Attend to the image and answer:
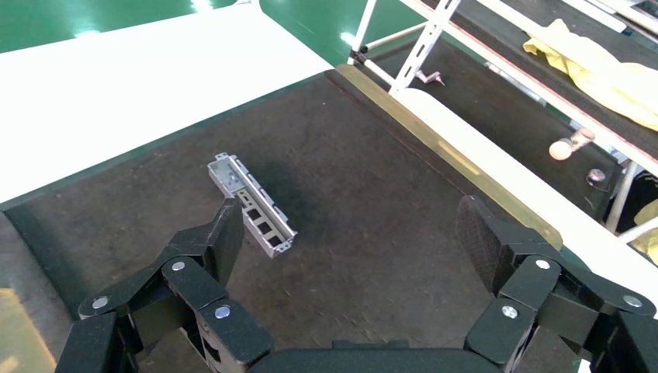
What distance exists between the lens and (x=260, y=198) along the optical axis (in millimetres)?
361

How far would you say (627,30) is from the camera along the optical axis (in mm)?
1344

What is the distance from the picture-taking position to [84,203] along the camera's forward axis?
0.328 m

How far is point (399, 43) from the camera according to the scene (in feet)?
4.937

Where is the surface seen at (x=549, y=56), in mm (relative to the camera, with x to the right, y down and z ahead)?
(597, -364, 907)

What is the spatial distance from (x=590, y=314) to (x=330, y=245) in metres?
0.296

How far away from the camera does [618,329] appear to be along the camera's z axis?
0.282ft

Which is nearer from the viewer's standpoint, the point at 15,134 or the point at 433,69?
the point at 15,134

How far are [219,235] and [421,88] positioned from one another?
136.4 cm

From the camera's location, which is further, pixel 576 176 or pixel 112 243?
pixel 576 176

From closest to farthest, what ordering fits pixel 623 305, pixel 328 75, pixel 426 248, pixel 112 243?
pixel 623 305 < pixel 112 243 < pixel 426 248 < pixel 328 75

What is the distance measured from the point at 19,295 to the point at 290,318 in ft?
0.727

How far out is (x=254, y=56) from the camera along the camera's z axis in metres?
0.660

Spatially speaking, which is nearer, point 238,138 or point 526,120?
point 238,138

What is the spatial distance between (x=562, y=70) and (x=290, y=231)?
0.948m

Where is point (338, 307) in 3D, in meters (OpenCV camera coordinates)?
(0.009, 0.119, 0.343)

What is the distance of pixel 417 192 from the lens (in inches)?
18.17

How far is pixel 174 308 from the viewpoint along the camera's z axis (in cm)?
10.4

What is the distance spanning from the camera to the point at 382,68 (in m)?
1.343

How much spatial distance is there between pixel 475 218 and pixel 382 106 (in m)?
0.419

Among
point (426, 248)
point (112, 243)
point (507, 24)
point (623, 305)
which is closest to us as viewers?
point (623, 305)

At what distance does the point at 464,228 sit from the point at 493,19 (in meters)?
1.068

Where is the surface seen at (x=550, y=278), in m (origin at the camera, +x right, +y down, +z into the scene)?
(0.064, 0.026, 0.097)
